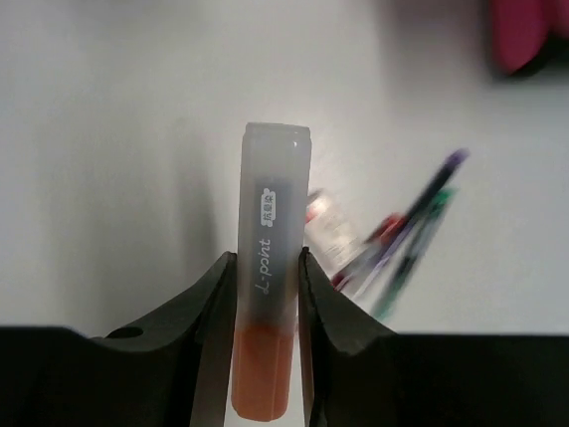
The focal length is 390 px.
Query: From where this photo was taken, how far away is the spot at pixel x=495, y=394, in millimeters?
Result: Somewhere near 31 mm.
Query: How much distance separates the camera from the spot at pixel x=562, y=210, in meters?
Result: Somewhere near 0.313 m.
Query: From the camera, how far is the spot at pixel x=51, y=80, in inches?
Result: About 10.4 in.
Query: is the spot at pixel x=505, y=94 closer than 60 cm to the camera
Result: Yes.
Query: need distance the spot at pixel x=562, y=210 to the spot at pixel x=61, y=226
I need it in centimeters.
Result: The distance is about 38.2 cm.
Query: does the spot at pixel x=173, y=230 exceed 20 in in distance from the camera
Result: No.
